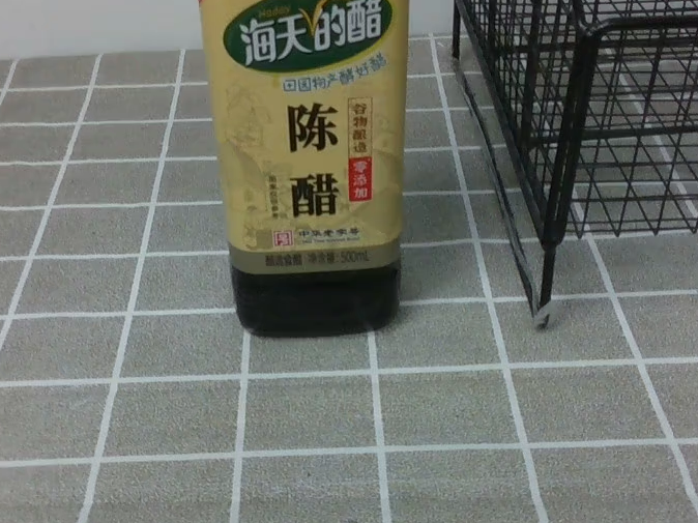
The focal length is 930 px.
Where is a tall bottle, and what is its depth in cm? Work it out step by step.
Pixel: (308, 155)
Edge pixels: (219, 158), (402, 158)
Size in the image = 402 - 219 = 183 px
Actual size ≈ 6.1 cm
Depth = focal length * actual size / size in the image = 930 * 6.1 / 183 = 31.0 cm
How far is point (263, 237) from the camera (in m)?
0.327
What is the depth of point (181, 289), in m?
0.388
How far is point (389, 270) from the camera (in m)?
0.342
